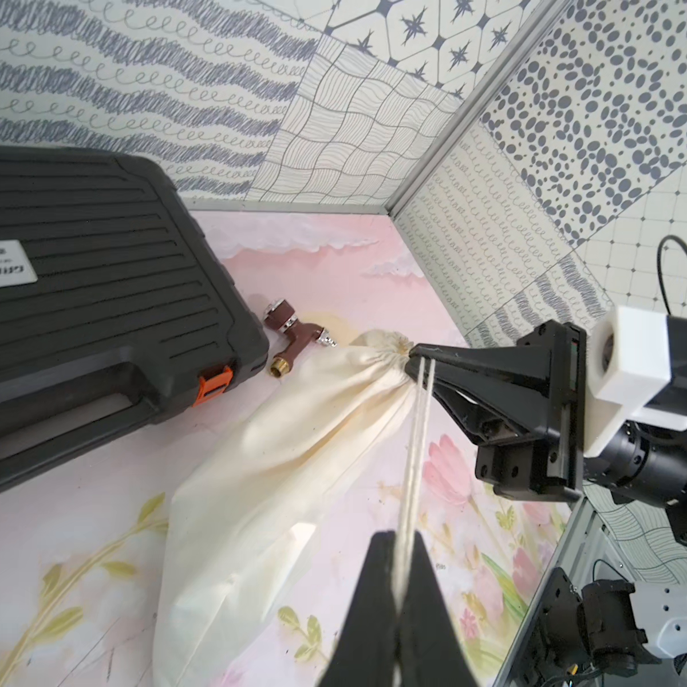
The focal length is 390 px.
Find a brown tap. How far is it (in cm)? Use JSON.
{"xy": [302, 332], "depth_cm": 53.7}
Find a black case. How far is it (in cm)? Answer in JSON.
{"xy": [130, 320], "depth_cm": 34.9}
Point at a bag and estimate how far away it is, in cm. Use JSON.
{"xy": [355, 380], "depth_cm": 23.3}
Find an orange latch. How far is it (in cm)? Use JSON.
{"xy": [210, 387], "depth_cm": 39.1}
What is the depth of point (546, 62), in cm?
70.7
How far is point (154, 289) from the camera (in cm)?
37.8
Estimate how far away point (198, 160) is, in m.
0.54
